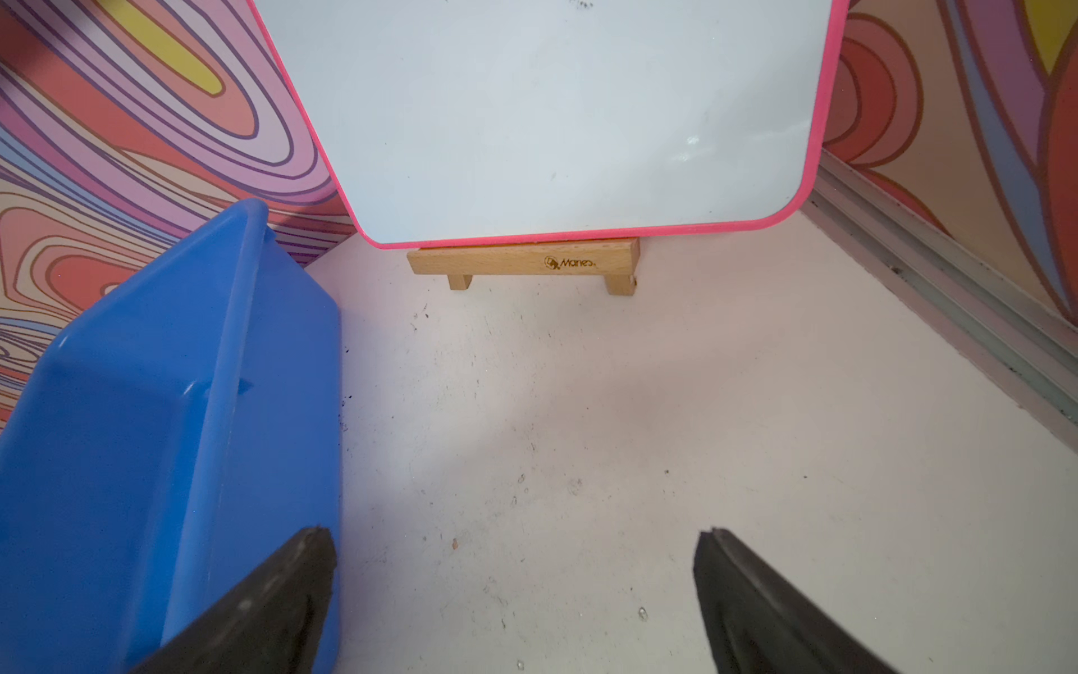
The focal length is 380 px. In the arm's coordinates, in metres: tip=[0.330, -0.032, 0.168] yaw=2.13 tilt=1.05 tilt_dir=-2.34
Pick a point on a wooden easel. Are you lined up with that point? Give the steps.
Wooden easel: pixel (524, 261)
Going straight down, the gripper lands at: (625, 568)
Gap right in the image ~ -0.042 m
Gap up in the image ~ 0.184 m
Image right, in the arm's axes = (cos(yaw), sin(yaw)) = (cos(2.13), sin(2.13)) = (-0.531, 0.848)
Image up, in the arm's axes = (-sin(yaw), cos(yaw)) = (-0.848, -0.531)
Move = gap right * image right + gap up * image up = -0.042 * (-0.531, 0.848) + 0.184 * (-0.848, -0.531) = (-0.134, -0.133) m
Goal = tip + move = (0.330, -0.032) + (-0.134, -0.133) = (0.196, -0.165) m
Length of the move = sqrt((-0.134)**2 + (-0.133)**2) = 0.189 m
Lined up (within 0.02 m)? 0.189 >= 0.02, so no
